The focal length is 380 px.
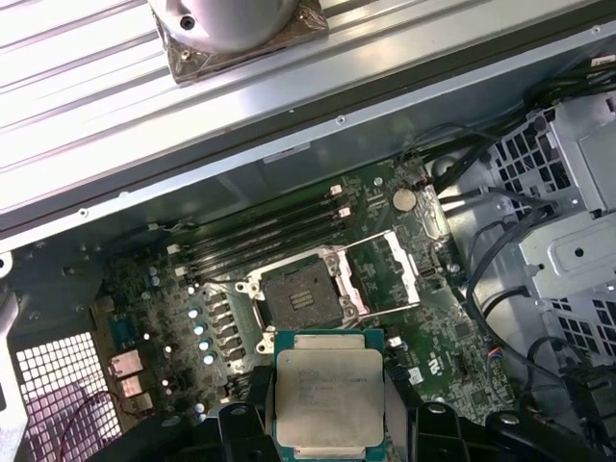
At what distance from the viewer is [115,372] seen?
0.30 metres

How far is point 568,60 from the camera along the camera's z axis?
23.4 cm

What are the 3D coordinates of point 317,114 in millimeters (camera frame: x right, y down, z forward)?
(6, -61, 192)

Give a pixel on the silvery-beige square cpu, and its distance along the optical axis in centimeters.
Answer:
(329,395), 15.2 centimeters

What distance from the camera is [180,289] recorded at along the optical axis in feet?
1.10

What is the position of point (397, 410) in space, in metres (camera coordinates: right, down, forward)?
(0.031, 0.059, 0.128)

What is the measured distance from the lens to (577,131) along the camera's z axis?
0.847 feet

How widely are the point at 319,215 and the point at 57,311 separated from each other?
207 mm

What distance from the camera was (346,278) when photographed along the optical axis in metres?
0.33

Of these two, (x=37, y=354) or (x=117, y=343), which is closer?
(x=37, y=354)

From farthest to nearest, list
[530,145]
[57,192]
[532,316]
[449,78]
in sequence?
[57,192] > [532,316] > [530,145] > [449,78]

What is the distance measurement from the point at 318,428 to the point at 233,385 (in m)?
0.19

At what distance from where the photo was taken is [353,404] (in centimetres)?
15.2

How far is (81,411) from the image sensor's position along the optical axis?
0.845 feet

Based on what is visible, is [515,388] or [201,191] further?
[515,388]

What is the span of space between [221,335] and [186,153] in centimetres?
18.9

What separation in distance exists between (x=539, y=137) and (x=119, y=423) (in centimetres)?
38.2

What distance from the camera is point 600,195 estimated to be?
254mm
